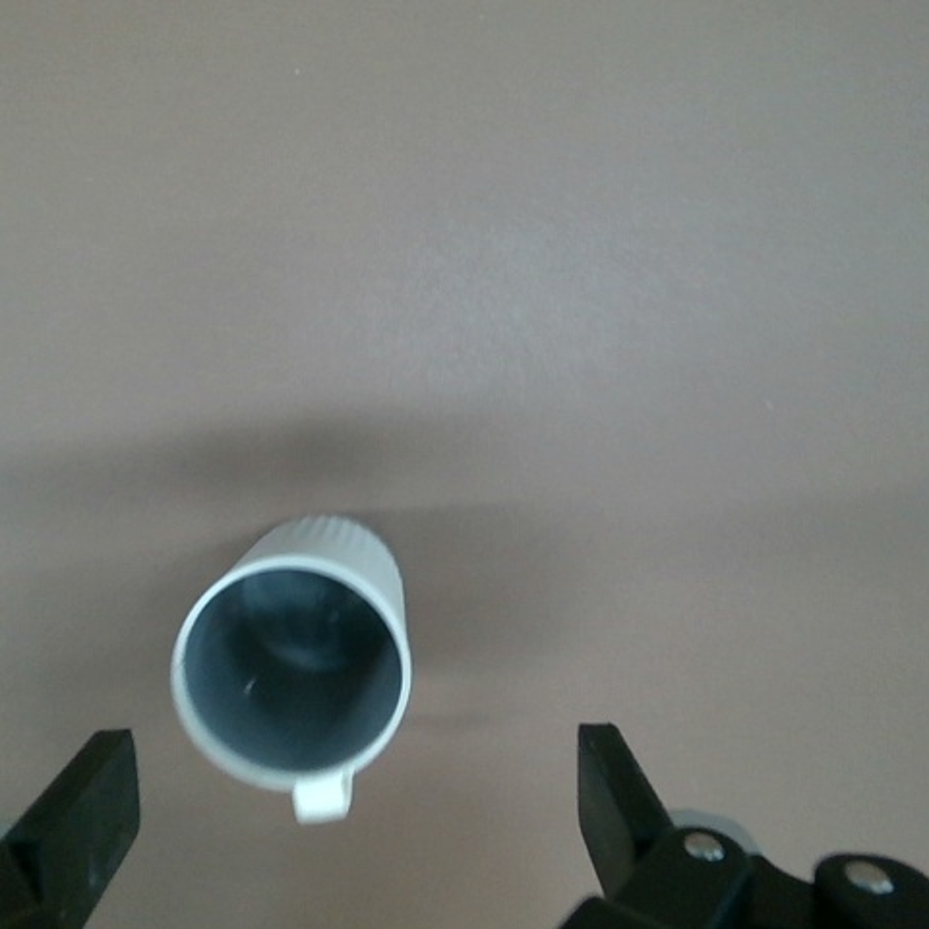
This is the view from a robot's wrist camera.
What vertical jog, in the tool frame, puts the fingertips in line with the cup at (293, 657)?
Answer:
down 51 mm
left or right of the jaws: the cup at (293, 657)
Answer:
left
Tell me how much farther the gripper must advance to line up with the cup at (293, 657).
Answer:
184 mm
